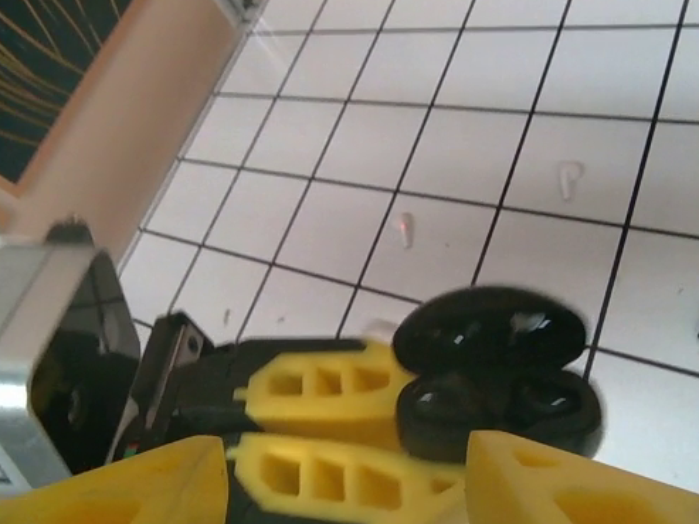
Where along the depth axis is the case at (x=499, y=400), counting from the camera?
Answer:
~13.5 centimetres
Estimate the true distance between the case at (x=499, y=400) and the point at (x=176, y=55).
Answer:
~74.6 centimetres
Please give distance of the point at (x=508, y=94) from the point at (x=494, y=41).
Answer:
~7.2 centimetres
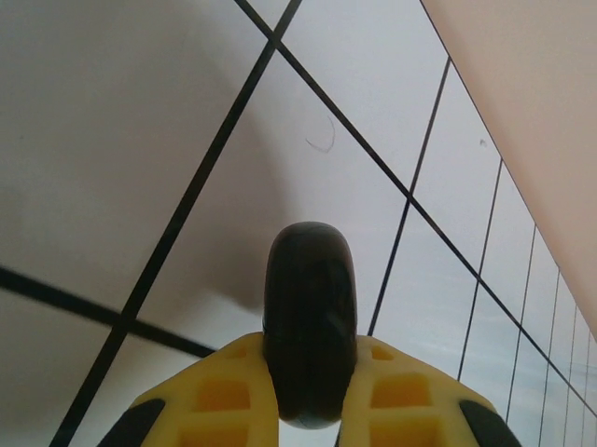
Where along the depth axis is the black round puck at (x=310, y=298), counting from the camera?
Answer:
~7.1 centimetres
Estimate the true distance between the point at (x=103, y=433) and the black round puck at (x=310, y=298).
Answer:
~6.3 centimetres
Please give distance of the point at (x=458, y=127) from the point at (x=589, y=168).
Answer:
~12.4 centimetres
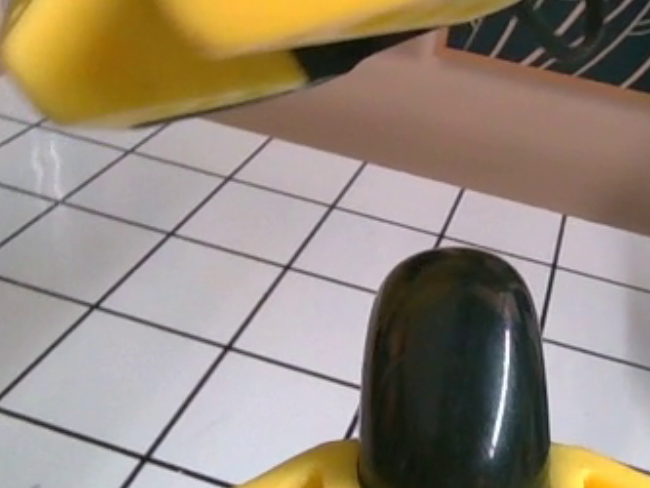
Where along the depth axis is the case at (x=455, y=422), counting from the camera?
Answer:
~7.4 centimetres
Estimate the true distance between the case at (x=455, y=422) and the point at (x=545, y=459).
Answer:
~1.1 centimetres
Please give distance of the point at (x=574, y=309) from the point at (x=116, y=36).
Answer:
~51.6 centimetres
